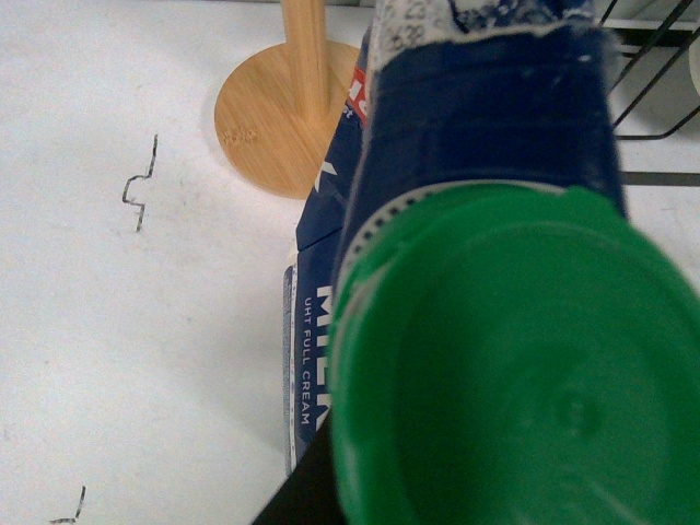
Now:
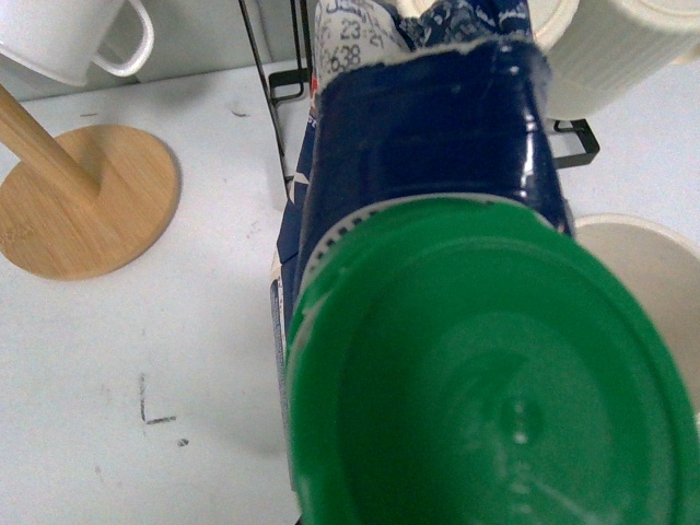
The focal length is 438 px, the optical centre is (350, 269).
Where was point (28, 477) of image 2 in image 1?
[249, 395]
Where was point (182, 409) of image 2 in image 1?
hidden
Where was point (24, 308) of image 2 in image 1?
[239, 218]
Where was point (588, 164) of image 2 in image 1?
out of view
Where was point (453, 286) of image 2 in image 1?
moved
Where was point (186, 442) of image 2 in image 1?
hidden
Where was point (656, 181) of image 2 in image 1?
out of view
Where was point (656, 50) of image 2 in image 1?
out of view
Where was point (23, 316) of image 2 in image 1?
[239, 226]
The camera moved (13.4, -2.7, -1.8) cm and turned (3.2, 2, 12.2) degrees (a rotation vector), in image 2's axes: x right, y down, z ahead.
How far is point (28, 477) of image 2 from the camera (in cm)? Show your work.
In image 1: (249, 395)
Lens distortion: small
Without the rotation = (249, 395) rotated by (-3.2, -2, -12.2) degrees = (263, 444)
Disparity in x = 263 − 28 = 235 px
Pixels from centre = 263 − 350 = -87 px
Depth = (focal length × move right − pixels from centre × move ahead) / disparity = (438 × 13.4 − (-87) × (-1.8)) / 235 = (5869.2 − 156.6) / 235 = 5712.6 / 235 = 24.3 cm
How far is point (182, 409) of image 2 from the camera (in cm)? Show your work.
In image 1: hidden, so can't triangulate
Depth ≈ 25.3 cm
